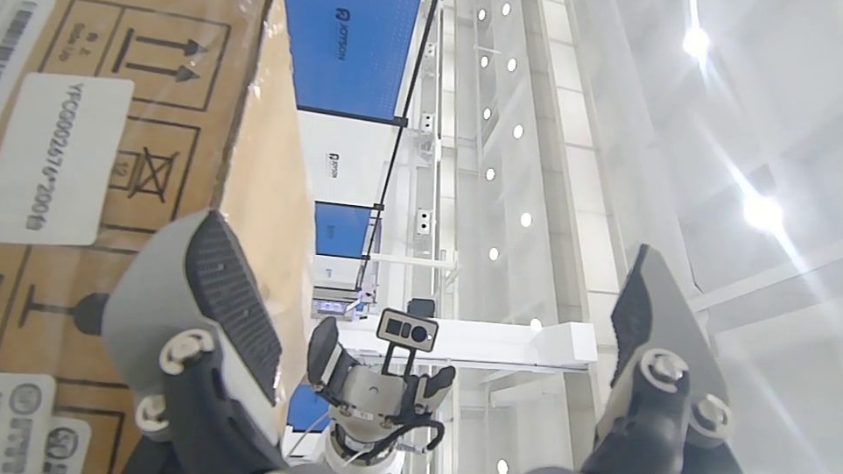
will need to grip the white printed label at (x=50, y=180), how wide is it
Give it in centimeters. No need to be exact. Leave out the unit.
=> 3
